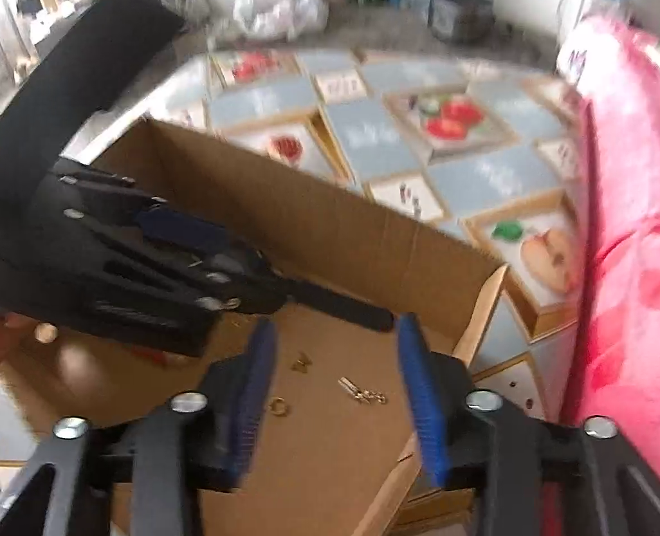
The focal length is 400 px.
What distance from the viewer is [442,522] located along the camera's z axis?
0.705ft

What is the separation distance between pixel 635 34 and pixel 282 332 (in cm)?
78.8

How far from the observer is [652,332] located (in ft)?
0.781

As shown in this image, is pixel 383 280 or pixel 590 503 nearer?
pixel 590 503

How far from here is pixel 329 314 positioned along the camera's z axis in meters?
0.301

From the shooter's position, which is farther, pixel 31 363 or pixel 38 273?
pixel 31 363

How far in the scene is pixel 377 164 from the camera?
39.1 centimetres

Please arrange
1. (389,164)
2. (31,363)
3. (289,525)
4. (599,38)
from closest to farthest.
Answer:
(289,525)
(31,363)
(389,164)
(599,38)

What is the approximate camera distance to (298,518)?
8.80 inches

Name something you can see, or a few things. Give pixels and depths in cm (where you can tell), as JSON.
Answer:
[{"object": "charm", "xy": [301, 361], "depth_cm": 28.3}, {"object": "rings", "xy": [278, 406]}]

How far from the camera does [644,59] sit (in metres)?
0.425

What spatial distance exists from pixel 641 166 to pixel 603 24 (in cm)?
42.3

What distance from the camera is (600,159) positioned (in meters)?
0.390

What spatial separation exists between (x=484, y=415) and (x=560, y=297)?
27.5 centimetres

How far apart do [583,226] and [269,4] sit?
158.8 cm

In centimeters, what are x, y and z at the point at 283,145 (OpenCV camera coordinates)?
(-5.1, -13.2, 41.2)

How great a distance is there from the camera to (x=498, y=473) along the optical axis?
0.189 ft

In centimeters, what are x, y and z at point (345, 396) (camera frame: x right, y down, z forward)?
(1.1, 9.1, 26.8)
